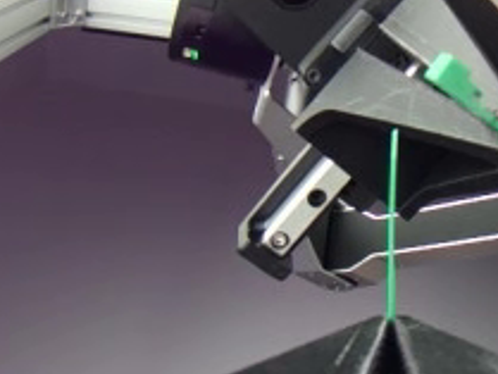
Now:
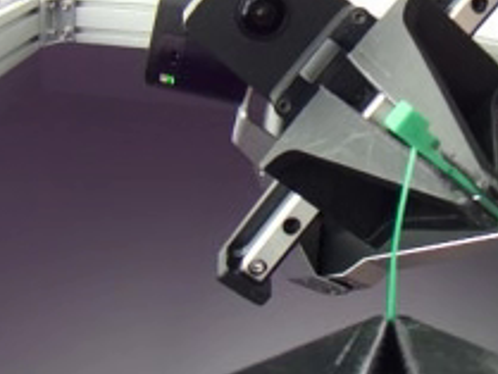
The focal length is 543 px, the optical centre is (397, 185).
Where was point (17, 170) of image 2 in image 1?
[16, 157]
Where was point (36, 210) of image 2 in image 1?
[33, 198]
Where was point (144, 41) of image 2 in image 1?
[159, 26]
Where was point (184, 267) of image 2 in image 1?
[190, 260]
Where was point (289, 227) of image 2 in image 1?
[314, 200]
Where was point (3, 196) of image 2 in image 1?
[0, 182]
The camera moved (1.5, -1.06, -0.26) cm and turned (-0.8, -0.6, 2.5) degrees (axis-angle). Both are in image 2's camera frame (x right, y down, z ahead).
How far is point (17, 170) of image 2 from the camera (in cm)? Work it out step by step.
In image 1: (16, 157)
Lens distortion: too large to triangulate
Estimated depth ~ 171.3 cm
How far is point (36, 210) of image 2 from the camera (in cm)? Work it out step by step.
In image 1: (33, 198)
Lens distortion: too large to triangulate
Estimated depth ~ 158.8 cm
